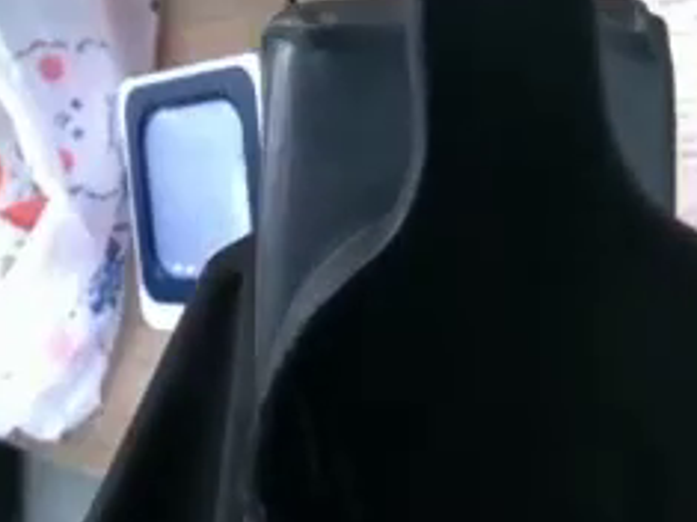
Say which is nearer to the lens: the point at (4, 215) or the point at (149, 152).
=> point at (149, 152)
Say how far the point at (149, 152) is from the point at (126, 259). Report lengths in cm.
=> 11.7
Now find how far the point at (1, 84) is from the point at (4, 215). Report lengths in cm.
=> 6.3
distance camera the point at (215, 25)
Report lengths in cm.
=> 44.9
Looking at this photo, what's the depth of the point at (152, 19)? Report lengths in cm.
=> 47.6
